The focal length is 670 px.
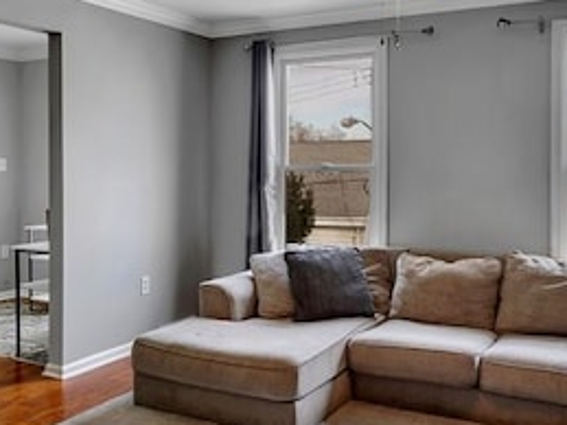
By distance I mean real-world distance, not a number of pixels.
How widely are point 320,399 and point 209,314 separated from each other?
91 centimetres

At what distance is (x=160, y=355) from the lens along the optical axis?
3.59m

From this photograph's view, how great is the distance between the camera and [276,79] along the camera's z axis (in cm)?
520

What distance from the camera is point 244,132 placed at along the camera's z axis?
5.36 meters

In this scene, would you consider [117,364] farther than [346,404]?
Yes

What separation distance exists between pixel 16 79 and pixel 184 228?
2.67m

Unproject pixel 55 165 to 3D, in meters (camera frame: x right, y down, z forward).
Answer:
(-1.42, -0.30, 4.09)

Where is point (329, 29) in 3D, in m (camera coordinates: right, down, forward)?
(0.33, -1.37, 4.99)

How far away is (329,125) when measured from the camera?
510cm

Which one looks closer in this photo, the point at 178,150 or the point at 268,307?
the point at 268,307

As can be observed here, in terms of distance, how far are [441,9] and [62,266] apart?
3.03 metres

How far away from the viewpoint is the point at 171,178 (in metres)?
5.10

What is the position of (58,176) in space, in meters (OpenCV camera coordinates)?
(-1.41, -0.23, 4.09)

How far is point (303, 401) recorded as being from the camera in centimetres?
335

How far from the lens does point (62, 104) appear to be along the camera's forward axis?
407cm

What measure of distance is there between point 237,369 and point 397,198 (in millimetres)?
1991

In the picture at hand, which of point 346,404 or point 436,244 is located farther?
point 436,244

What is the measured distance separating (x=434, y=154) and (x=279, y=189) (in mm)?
1218

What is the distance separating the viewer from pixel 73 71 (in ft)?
13.6

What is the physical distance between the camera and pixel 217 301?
4061 mm

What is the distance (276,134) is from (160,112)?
919 mm
